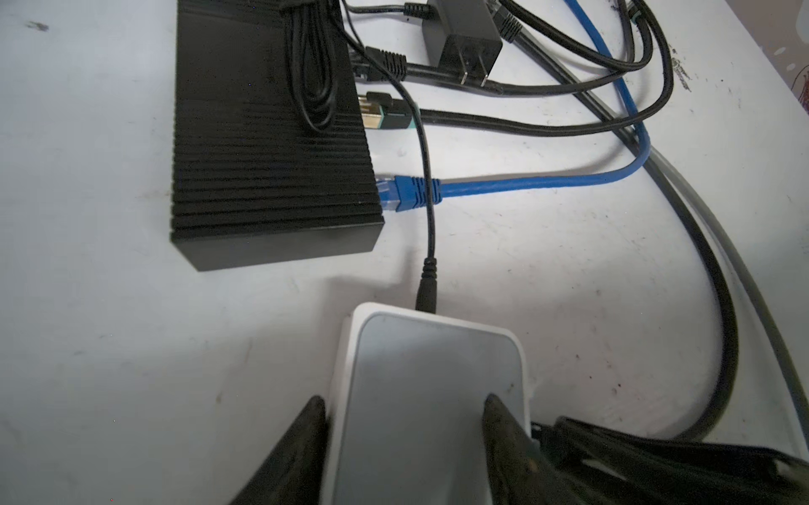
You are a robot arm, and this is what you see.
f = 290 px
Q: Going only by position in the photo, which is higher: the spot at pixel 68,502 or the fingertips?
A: In the photo, the fingertips appear higher than the spot at pixel 68,502.
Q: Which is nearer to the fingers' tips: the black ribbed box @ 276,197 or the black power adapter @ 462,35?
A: Closer one's the black ribbed box.
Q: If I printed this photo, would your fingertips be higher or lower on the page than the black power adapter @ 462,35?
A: In the photo, the fingertips appear lower than the black power adapter @ 462,35.
